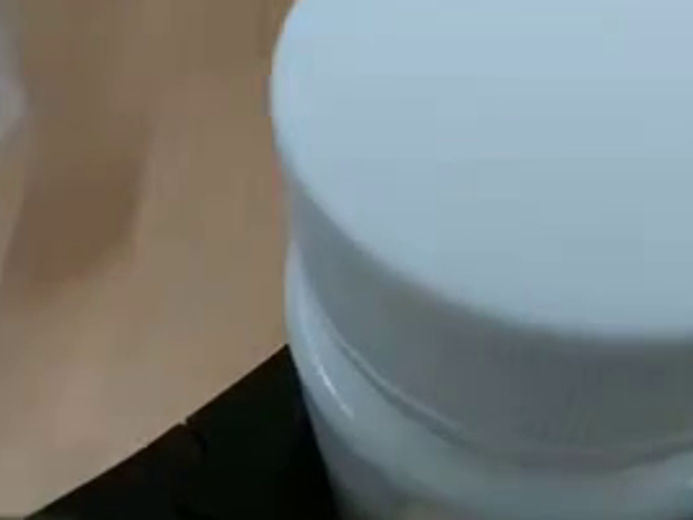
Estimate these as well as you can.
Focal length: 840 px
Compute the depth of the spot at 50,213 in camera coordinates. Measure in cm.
32.1 cm

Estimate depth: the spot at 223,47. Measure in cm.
36.9 cm

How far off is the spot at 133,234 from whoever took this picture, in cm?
30.8 cm

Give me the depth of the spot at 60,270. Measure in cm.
30.2 cm

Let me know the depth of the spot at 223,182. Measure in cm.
31.7 cm

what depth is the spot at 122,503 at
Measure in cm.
6.3 cm

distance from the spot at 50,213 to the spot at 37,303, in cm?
4.2 cm

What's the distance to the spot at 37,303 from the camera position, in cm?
29.5 cm

